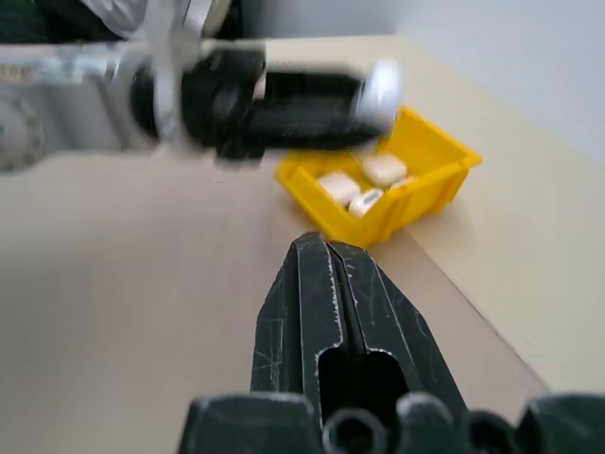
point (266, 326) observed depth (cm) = 6.4
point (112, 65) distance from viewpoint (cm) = 21.4
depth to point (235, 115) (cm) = 20.4
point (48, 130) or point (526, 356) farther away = point (526, 356)
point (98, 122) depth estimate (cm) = 22.6
